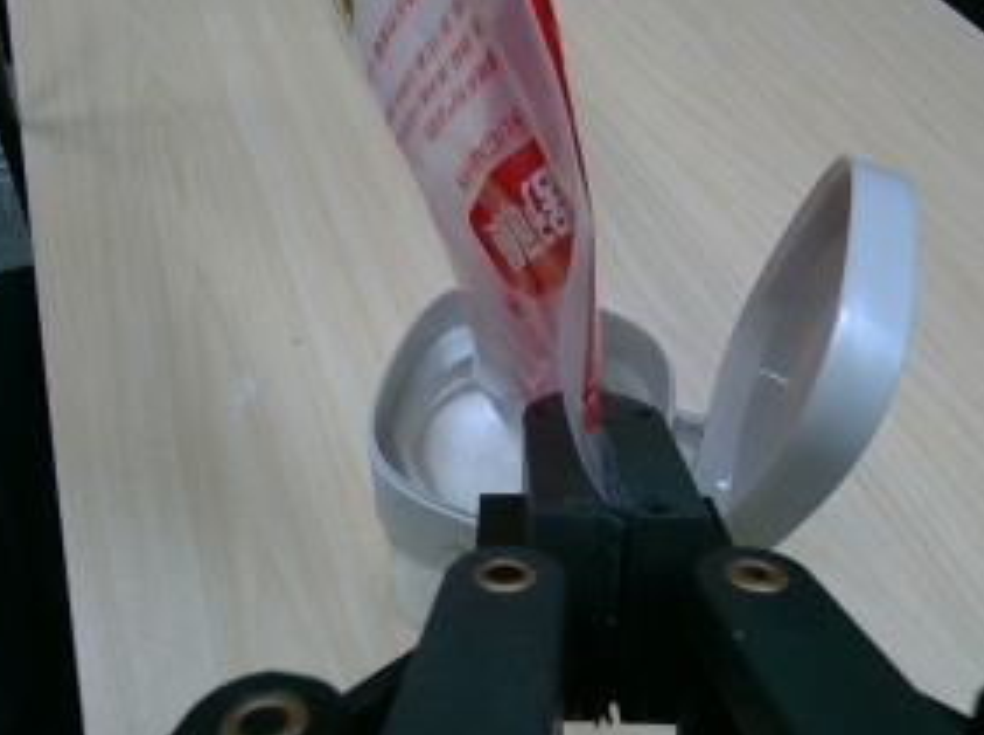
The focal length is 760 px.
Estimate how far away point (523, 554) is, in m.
0.08
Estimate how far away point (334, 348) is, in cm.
32.9
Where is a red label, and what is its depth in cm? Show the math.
Location: (520, 211)
Endpoints: (495, 170), (557, 284)
Apparent size = sqrt((557 - 495)^2 + (284 - 170)^2) = 130 px
Physical size: about 2.1 cm
Distance = focal length * physical size / apparent size = 760 * 2.1 / 130 = 12.3 cm
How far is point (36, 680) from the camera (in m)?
0.35
